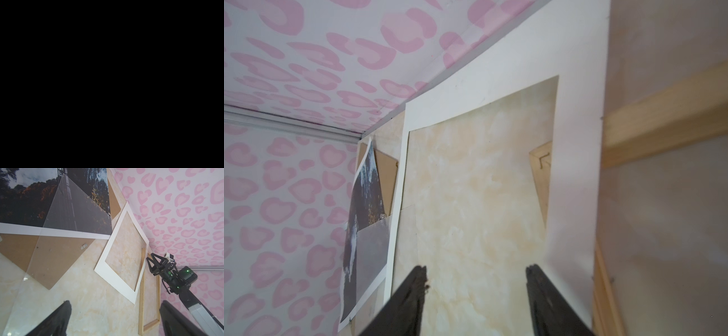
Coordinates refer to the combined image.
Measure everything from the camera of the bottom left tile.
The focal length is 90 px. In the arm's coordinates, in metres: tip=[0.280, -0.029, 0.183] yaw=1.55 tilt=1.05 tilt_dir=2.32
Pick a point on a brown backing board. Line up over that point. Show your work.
Brown backing board: at (16, 246)
Going straight down, the gripper lands at: (49, 287)
Offset right in the image ≈ -0.060 m
Offset up in the image ≈ 0.073 m
Image right, in the arm's axes = (cos(yaw), sin(yaw)) = (cos(1.55), sin(1.55)) = (0.021, 1.000)
Image up, in the arm's axes = (-sin(yaw), cos(yaw)) = (-1.000, 0.021)
Move = offset right * image right + offset up * image up = -0.060 * (0.021, 1.000) + 0.073 * (-1.000, 0.021) = (-0.074, -0.058) m
Target = tip + move = (0.280, -0.029) + (-0.074, -0.058) = (0.206, -0.087) m
Length of the move = sqrt((-0.074)^2 + (-0.058)^2) = 0.094 m
Lined up before moving (within 0.02 m)? 0.094 >= 0.02, so no
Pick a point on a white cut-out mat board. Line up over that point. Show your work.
White cut-out mat board: at (100, 268)
Going straight down, the gripper lands at: (49, 287)
Offset right in the image ≈ 0.144 m
Offset up in the image ≈ 0.039 m
Image right, in the arm's axes = (cos(yaw), sin(yaw)) = (cos(1.55), sin(1.55)) = (0.021, 1.000)
Image up, in the arm's axes = (-sin(yaw), cos(yaw)) = (-1.000, 0.021)
Move = offset right * image right + offset up * image up = 0.144 * (0.021, 1.000) + 0.039 * (-1.000, 0.021) = (-0.036, 0.145) m
Target = tip + move = (0.280, -0.029) + (-0.036, 0.145) = (0.244, 0.116) m
Length of the move = sqrt((-0.036)^2 + 0.145^2) = 0.149 m
Lined up before moving (within 0.02 m)? 0.149 >= 0.02, so no
